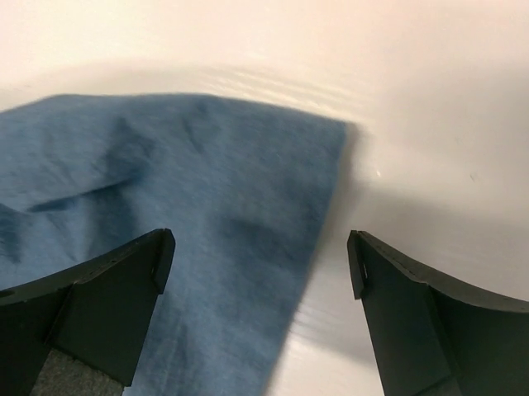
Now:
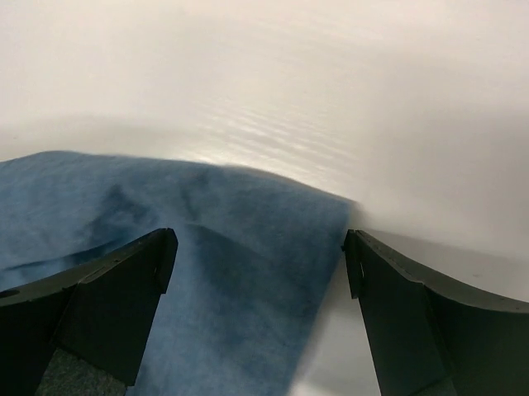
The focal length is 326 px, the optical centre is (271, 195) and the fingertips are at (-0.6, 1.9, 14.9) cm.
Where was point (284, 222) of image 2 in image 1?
[283, 144]
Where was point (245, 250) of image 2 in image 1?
[248, 174]
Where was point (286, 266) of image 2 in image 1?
[287, 185]
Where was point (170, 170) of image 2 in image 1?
[173, 100]
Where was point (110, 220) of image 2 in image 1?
[122, 153]
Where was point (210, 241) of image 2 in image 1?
[215, 169]
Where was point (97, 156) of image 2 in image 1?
[105, 94]
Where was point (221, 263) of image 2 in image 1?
[227, 189]
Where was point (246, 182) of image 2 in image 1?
[244, 108]
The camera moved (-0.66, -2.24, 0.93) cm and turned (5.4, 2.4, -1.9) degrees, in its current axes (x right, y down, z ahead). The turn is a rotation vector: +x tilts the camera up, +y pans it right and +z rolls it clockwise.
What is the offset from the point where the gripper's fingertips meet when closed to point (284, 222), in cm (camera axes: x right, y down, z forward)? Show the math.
Same point in image 1: (283, 144)
Lens distortion: small
Without the rotation = (283, 144) rotated by (-5.4, -2.4, 1.9) degrees = (270, 175)
Disparity in y = 175 - 222 = -47 px
Pixels from centre = 175 - 195 = -20 px
Depth = (focal length * move down - pixels from centre * move ahead) / disparity = (326 * (-2.24) - (-20) * 0.93) / (-47) = (-730.24 - (-18.6)) / (-47) = -711.64 / (-47) = 15.1 cm
Right of the camera = (x - centre x) * depth / focal length = (284 - 271) * 15.1 / 326 = 0.6 cm
Down from the camera = (y - centre y) * depth / focal length = (222 - 195) * 15.1 / 326 = 1.3 cm
Offset = (right, down, depth) - fingertips = (0.6, 1.3, 15.1) - (-0.6, 1.9, 14.9) = (1.2, -0.6, 0.2) cm
Is that point where the fingertips would close? maybe
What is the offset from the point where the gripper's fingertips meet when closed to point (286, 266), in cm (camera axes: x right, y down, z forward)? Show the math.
Same point in image 1: (287, 185)
Lens distortion: small
Without the rotation = (287, 185) rotated by (-5.4, -2.4, 1.9) degrees = (273, 216)
Disparity in y = 216 - 266 = -50 px
Pixels from centre = 216 - 195 = 21 px
Depth = (focal length * move down - pixels from centre * move ahead) / disparity = (326 * (-2.24) - 21 * 0.93) / (-50) = (-730.24 - 19.53) / (-50) = -749.77 / (-50) = 15.0 cm
Right of the camera = (x - centre x) * depth / focal length = (286 - 271) * 15.0 / 326 = 0.7 cm
Down from the camera = (y - centre y) * depth / focal length = (266 - 195) * 15.0 / 326 = 3.3 cm
Offset = (right, down, depth) - fingertips = (0.7, 3.3, 15.0) - (-0.6, 1.9, 14.9) = (1.3, 1.4, 0.1) cm
Is that point where the fingertips would close? yes
